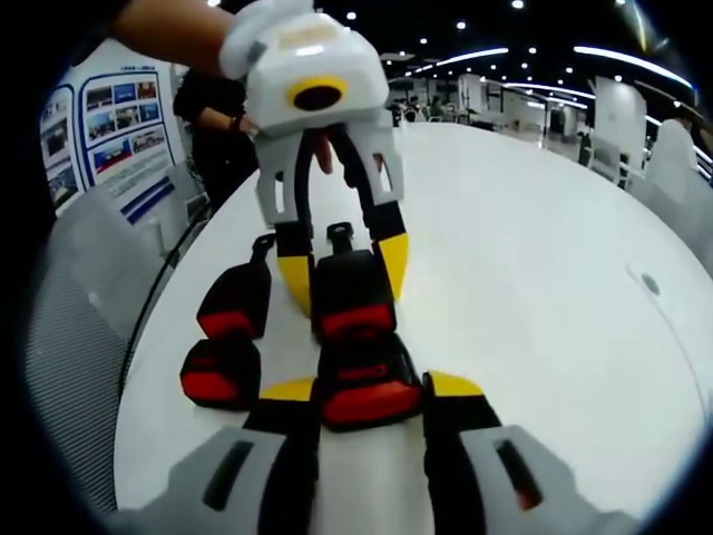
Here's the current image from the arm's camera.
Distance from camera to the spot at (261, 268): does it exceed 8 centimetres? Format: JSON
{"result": true}
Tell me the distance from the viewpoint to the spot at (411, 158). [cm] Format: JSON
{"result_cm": 49.6}
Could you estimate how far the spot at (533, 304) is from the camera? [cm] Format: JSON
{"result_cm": 15.1}
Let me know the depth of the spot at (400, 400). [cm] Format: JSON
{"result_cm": 9.6}
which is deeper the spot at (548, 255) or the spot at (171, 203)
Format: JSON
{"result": "spot at (171, 203)"}
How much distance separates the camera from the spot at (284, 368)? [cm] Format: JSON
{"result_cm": 13.9}
